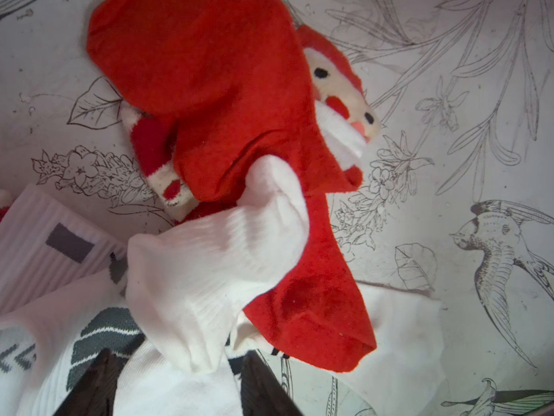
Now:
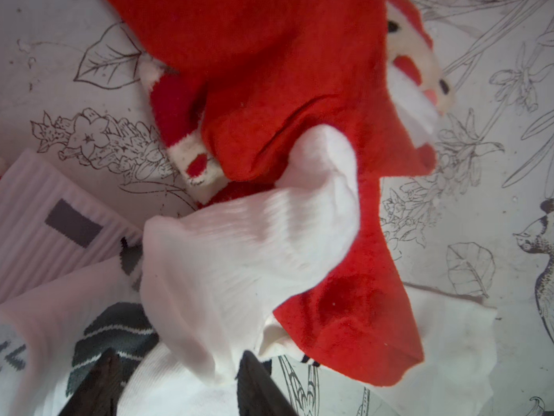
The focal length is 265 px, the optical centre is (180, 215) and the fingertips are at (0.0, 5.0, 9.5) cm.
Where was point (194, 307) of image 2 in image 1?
[173, 309]
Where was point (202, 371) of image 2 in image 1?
[181, 362]
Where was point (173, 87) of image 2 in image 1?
[149, 128]
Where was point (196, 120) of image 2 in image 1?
[170, 152]
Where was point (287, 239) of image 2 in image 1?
[246, 247]
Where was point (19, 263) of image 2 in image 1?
[25, 278]
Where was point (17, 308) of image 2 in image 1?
[24, 314]
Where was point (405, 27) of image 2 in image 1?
[333, 73]
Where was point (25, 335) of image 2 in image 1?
[32, 337]
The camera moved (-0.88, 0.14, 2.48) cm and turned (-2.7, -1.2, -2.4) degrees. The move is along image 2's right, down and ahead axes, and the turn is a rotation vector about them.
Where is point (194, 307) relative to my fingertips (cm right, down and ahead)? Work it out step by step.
Match in image 1: (173, 309)
Lens distortion: small
Corrected for the turn = (173, 309) rotated by (2.7, 1.2, 2.4) degrees = (175, 295)
Shift in x = 175 − 194 = -19 px
Pixels from centre = 175 − 180 = -5 px
Depth = (focal length × move right − pixels from centre × move ahead) ÷ shift = (265 × (-0.88) − (-5) × 2.48) ÷ (-19) = (-233.2 − (-12.4)) ÷ (-19) = -220.8 ÷ (-19) = 11.6 cm
Right of the camera ≈ 0.6 cm
Down from the camera ≈ 3.8 cm
From the fingertips = (right, down, depth) − fingertips = (0.6, 3.8, 11.6) − (0.0, 5.0, 9.5) = (0.6, -1.2, 2.1) cm
Between the fingers? no
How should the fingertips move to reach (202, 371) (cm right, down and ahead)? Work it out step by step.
Match in image 1: (181, 362)
Lens distortion: small
Corrected for the turn = (181, 362) rotated by (2.7, 1.2, 2.4) degrees = (181, 346)
Shift in y = 346 − 371 = -25 px
Pixels from centre = 346 − 215 = 131 px
Depth = (focal length × move down − pixels from centre × move ahead) ÷ shift = (265 × 0.14 − 131 × 2.48) ÷ (-25) = (37.1 − 324.88) ÷ (-25) = -287.78 ÷ (-25) = 11.5 cm
Right of the camera ≈ 1.0 cm
Down from the camera ≈ 6.3 cm
From the fingertips = (right, down, depth) − fingertips = (1.0, 6.3, 11.5) − (0.0, 5.0, 9.5) = (1.0, 1.3, 2.0) cm
Between the fingers? no
